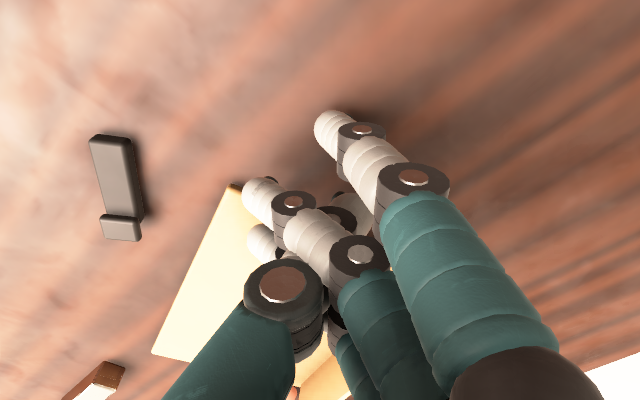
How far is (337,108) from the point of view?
13.8cm

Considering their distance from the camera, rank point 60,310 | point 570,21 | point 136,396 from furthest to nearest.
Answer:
point 136,396 > point 60,310 > point 570,21

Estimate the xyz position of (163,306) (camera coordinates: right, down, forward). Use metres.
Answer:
(-0.100, 0.068, 0.211)

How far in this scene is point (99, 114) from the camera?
0.14 metres

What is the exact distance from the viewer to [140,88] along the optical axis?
0.13m

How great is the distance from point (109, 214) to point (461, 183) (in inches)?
6.67

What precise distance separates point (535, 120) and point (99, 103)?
0.603ft

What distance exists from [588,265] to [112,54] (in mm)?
270

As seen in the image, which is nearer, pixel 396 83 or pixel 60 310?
pixel 396 83

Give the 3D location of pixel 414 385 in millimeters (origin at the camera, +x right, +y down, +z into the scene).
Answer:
(18, 36, 63)

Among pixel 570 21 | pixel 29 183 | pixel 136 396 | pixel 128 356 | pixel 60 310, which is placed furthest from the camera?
pixel 136 396

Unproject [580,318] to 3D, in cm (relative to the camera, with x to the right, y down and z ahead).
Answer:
(18.5, 8.4, 23.3)

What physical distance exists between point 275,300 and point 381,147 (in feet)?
0.17

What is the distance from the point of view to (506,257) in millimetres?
194

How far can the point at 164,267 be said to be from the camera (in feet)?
0.62

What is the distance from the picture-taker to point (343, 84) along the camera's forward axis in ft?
0.43

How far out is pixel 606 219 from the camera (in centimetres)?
17.9

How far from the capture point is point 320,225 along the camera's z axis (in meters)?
0.10

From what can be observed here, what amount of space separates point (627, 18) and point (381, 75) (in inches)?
3.58

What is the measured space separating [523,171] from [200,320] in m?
0.20

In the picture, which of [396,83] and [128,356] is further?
[128,356]

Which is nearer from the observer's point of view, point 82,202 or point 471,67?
point 471,67

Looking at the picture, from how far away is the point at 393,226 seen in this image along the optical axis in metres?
0.07
